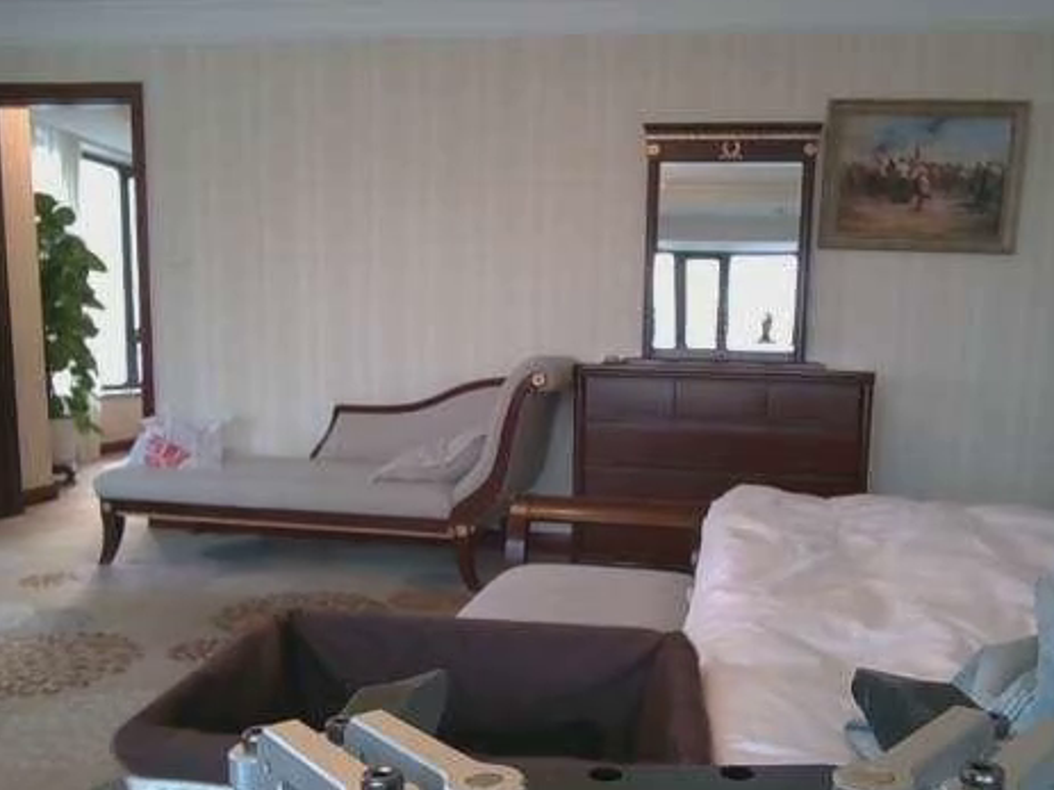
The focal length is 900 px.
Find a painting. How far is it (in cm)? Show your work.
Pixel: (923, 174)
Edge pixels: (824, 172), (1020, 177)
Apparent span = √((1020 - 824)² + (177 - 172)²) = 196 px
Actual span ≈ 79.4 cm
Depth = focal length × actual span / apparent span = 900 × 79.4 / 196 = 364.6 cm
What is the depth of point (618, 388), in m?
3.520
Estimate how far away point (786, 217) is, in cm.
378.1
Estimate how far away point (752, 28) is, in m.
3.711
